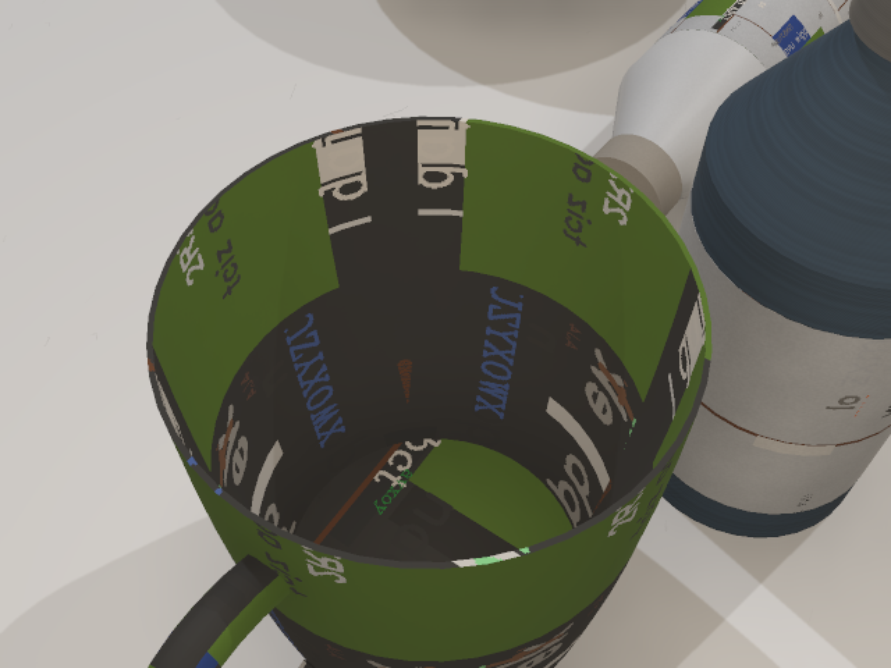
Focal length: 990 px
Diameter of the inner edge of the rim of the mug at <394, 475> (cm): 9.6 centimeters
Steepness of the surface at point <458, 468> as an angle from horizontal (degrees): 0 deg
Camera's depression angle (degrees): 54 deg
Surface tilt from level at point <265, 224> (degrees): 89 deg
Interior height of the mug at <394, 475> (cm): 11.4 centimeters
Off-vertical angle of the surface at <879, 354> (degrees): 0 deg
